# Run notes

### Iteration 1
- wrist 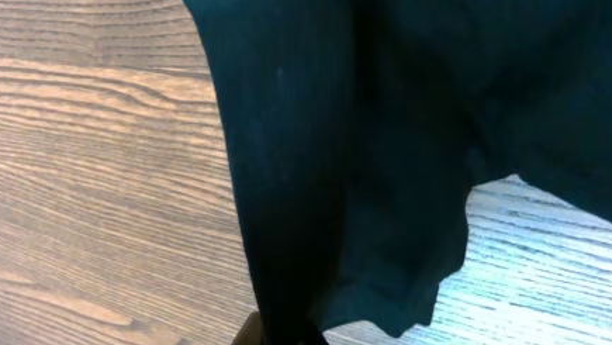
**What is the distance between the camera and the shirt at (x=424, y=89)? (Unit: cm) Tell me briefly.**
It's 16.9 cm away.

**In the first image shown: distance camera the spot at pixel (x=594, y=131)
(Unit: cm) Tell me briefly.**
15.1 cm or so.

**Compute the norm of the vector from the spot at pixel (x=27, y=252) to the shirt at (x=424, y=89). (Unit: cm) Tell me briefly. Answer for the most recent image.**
That's roughly 29.4 cm.


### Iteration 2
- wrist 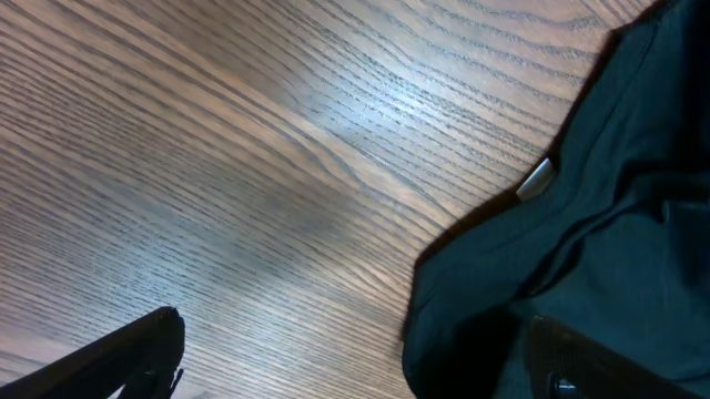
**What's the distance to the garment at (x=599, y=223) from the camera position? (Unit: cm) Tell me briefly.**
About 21.6 cm.

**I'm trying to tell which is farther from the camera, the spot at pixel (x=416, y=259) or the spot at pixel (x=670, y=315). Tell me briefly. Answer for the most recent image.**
The spot at pixel (x=670, y=315), it's more distant.

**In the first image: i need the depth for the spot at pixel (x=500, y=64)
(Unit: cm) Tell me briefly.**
Approximately 15.5 cm.

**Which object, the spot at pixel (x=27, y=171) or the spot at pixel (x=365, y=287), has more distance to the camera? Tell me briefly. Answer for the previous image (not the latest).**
I'd go with the spot at pixel (x=27, y=171).

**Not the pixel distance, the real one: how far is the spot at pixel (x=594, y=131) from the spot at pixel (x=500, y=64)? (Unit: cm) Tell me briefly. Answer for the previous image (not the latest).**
Around 3.7 cm, point to point.

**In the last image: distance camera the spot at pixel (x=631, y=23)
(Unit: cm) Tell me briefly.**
Estimated at 18.8 cm.

